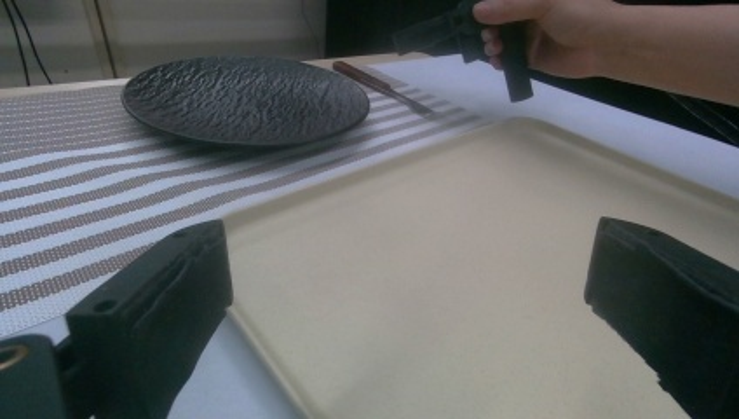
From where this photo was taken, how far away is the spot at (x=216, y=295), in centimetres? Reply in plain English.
In camera coordinates, the spot at (x=216, y=295) has a depth of 8.6cm.
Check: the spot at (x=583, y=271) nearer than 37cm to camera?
yes
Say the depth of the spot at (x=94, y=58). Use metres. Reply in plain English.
From the viewpoint of this photo, the spot at (x=94, y=58) is 1.223m away.
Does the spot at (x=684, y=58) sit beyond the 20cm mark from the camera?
yes
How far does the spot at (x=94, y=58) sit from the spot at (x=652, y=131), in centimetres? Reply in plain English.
The direct distance between the spot at (x=652, y=131) and the spot at (x=94, y=58) works out to 151.2cm.
